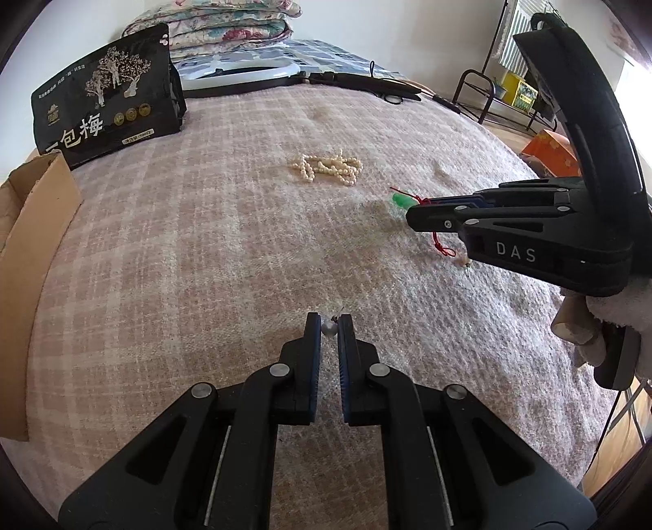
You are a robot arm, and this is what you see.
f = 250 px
How much distance separates the camera from the pendant @ (401, 200)? Tell me briefly. Answer: The pendant @ (401, 200) sits about 7.5 inches away.
Which one is closer up, the pearl earring @ (329, 328) or the spot at pixel (359, 262)? Tell me briefly. Answer: The pearl earring @ (329, 328), by the look of it.
How far do you reckon the spot at pixel (517, 106) is from the pearl earring @ (329, 328)? Tell me briefly. Answer: Around 93.3 inches.
what is distance between the spot at pixel (393, 159) and the pendant @ (401, 200)
Tell me briefly. Answer: About 2.9 inches, straight-line.
